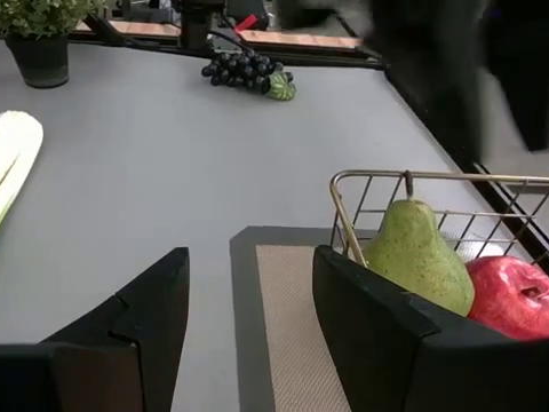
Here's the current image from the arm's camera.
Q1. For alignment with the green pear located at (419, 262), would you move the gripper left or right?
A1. Right, no doubt.

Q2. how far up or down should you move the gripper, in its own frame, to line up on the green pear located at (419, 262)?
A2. Move the gripper 7.1 cm down.

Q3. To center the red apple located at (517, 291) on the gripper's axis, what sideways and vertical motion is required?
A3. The gripper should go 20.2 cm right and 9.7 cm down.

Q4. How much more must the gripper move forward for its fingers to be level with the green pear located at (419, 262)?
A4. Roughly 13.0 cm ahead of the tips.

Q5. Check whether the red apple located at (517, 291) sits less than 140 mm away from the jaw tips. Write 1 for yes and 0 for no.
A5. 0

